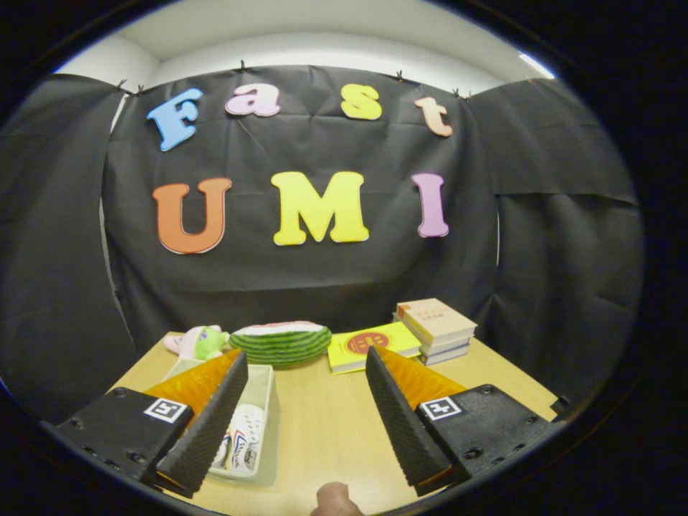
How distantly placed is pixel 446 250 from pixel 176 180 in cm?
123.3

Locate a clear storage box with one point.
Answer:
(264,430)

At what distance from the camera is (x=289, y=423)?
1.187 feet

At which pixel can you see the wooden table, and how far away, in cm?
[335, 430], 35.1 cm

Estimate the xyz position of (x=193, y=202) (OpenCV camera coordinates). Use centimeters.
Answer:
(-57.2, -25.4, 73.0)

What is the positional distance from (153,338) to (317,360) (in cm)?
76.8

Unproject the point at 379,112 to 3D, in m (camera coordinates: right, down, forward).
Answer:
(0.210, -0.801, 0.896)

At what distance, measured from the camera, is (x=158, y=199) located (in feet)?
2.22

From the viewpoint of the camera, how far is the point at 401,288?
0.97m

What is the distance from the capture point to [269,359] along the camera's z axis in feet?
1.78

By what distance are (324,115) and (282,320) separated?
1025 mm

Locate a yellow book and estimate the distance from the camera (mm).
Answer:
(369, 339), 693 mm

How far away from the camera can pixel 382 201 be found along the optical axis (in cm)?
92.7

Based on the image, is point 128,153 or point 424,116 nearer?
point 128,153

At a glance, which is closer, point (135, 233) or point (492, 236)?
point (135, 233)

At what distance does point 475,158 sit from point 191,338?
153.7 centimetres

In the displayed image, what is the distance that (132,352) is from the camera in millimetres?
639

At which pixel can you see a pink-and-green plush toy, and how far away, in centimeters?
(197, 341), 50.3 centimeters

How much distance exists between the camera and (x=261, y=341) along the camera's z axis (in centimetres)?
54.2

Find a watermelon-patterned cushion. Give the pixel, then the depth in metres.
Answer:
(280,342), 0.554 metres

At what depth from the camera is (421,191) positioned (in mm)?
956
